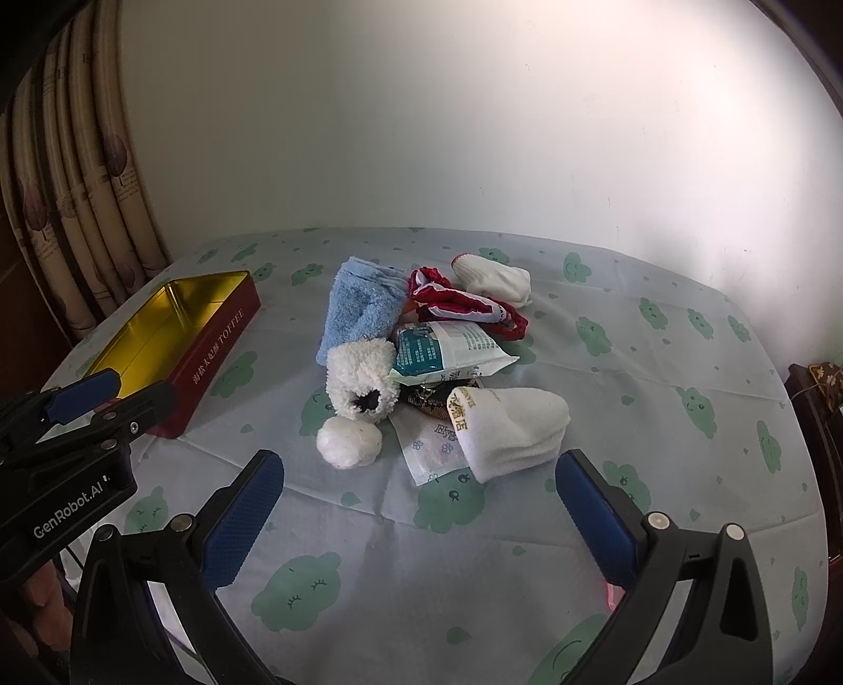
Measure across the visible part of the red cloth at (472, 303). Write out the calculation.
Real size: about 10.7 cm
Edge pixels: (410, 290), (522, 315)
Size in the image = sqrt((522 - 410)^2 + (315 - 290)^2) = 115 px
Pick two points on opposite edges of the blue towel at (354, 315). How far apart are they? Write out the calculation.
Real size: about 6.0 cm
Edge pixels: (328, 308), (393, 327)
Size in the image = sqrt((393 - 328)^2 + (327 - 308)^2) = 68 px
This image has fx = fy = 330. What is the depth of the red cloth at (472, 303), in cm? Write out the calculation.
Depth = focal length * real size / size in the image = 330 * 10.7 / 115 = 30.7 cm
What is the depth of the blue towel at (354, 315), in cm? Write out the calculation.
Depth = focal length * real size / size in the image = 330 * 6.0 / 68 = 29.1 cm
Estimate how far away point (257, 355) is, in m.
0.327
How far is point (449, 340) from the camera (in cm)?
24.1
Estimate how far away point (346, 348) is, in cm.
25.1
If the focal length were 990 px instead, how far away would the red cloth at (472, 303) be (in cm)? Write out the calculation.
Depth = focal length * real size / size in the image = 990 * 10.7 / 115 = 92.1 cm
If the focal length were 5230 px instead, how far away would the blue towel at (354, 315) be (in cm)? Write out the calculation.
Depth = focal length * real size / size in the image = 5230 * 6.0 / 68 = 461.5 cm
